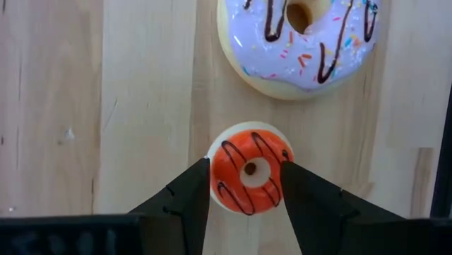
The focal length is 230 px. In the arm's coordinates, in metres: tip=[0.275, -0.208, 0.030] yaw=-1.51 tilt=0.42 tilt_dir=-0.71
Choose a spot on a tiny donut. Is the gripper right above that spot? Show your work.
Tiny donut: pixel (248, 178)
Spot straight below the gripper: (247, 168)
Gap right in the picture ≈ 0.002 m
Gap up in the picture ≈ -0.005 m
Picture right, in the arm's axes = (cos(yaw), sin(yaw)) = (cos(-1.51), sin(-1.51)) = (0.061, -0.998)
Picture up, in the arm's axes = (-sin(yaw), cos(yaw)) = (0.998, 0.061)
Move = gap right × picture right + gap up × picture up = 0.002 × (0.061, -0.998) + (-0.005) × (0.998, 0.061) = (-0.005, -0.002) m
Goal = tip + move = (0.275, -0.208) + (-0.005, -0.002) = (0.270, -0.210) m
Length of the move = √((-0.005)² + (-0.002)²) = 0.005 m
Lined up (within 0.02 m)? 0.005 < 0.02, so yes
